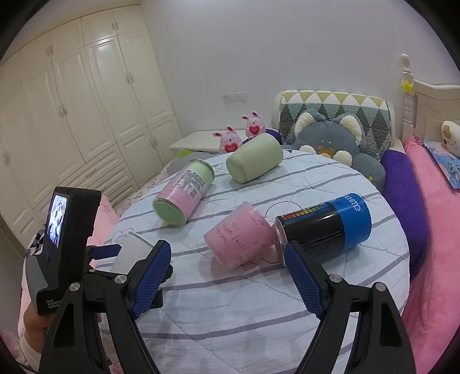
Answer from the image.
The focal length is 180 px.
To bring the dark can at pixel (325, 227) to the middle of the view, should the viewport pan right or left?

right

Putting the tipped pink cup at pixel (239, 239) and the dark can at pixel (325, 227) in a lunchbox without changing their sideways order in the image, on which side does the dark can at pixel (325, 227) end up: right or left?

right

